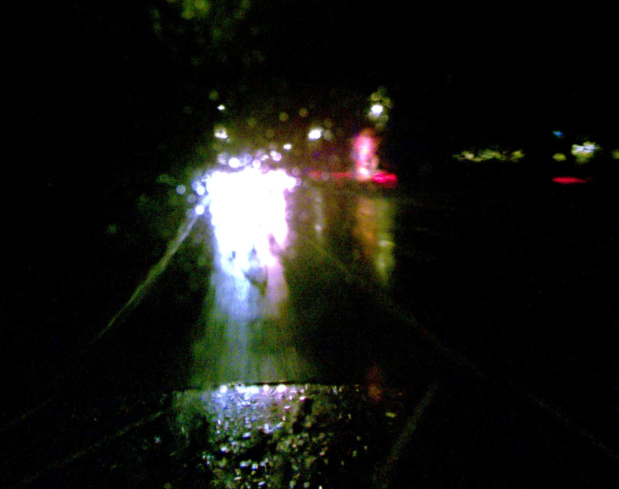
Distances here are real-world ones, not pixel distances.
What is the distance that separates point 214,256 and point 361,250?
10.3 feet

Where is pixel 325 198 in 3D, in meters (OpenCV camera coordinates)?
(0.98, -2.68, 24.13)

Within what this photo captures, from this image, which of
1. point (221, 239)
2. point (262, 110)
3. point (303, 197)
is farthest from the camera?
point (262, 110)

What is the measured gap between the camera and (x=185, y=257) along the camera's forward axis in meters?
8.85

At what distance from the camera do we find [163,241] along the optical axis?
972 centimetres

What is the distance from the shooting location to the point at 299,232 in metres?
11.7

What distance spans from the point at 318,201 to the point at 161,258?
46.0 feet

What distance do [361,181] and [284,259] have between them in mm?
23008

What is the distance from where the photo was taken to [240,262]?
815 centimetres

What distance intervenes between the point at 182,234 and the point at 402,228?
237 inches

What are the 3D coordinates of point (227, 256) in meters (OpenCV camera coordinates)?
(-1.71, 0.25, 8.68)

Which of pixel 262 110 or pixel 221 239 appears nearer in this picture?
pixel 221 239

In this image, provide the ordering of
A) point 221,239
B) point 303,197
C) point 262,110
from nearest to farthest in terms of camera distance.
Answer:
point 221,239 → point 303,197 → point 262,110

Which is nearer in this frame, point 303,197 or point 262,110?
point 303,197

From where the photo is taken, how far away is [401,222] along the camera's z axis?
1280cm

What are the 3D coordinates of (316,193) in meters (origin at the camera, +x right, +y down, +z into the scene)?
(0.55, -3.59, 29.25)

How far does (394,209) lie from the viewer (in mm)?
16767

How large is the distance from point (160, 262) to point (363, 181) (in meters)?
23.8

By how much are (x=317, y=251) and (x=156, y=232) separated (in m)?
5.10

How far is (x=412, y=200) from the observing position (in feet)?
61.0

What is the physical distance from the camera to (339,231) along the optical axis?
11.4m

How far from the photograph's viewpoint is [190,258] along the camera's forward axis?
8.64m
